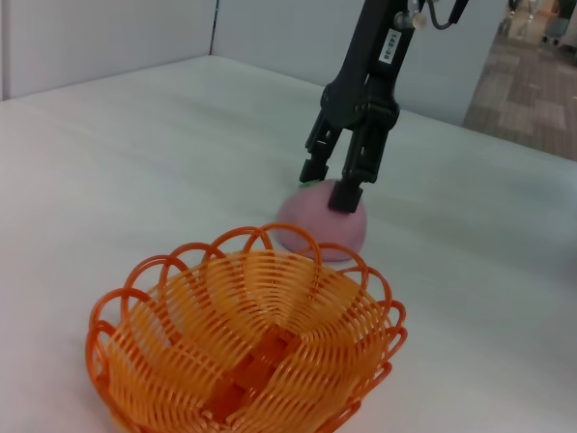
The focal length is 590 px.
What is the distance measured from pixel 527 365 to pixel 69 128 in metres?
0.396

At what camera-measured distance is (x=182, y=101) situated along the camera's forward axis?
0.625 m

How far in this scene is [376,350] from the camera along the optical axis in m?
0.271

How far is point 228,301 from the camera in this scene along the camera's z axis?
30.4cm

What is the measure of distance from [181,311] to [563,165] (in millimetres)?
544

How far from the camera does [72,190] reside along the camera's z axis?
40.8 centimetres

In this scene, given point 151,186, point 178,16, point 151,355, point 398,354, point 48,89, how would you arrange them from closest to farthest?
point 151,355, point 398,354, point 151,186, point 48,89, point 178,16

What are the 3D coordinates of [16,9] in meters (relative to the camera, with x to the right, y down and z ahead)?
(-0.229, -0.175, 0.499)

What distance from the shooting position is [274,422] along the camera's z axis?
0.245 metres

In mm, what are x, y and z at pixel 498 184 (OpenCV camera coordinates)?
(206, -32, 583)

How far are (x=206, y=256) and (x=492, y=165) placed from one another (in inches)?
16.59

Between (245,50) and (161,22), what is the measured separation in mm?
147

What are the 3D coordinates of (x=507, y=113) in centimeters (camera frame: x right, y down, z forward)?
(90.4, -42.5, 244.6)

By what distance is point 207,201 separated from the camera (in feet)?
1.415

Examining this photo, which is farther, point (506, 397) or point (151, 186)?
point (151, 186)

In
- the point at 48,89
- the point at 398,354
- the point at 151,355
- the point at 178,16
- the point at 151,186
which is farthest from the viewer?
the point at 178,16

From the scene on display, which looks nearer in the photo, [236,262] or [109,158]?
[236,262]

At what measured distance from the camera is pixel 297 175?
1.664ft

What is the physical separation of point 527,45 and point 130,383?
4.180m

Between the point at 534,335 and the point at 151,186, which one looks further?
the point at 151,186

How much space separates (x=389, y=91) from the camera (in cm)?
35.1

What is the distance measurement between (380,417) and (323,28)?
59.2 centimetres

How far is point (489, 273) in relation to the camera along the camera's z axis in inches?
16.38
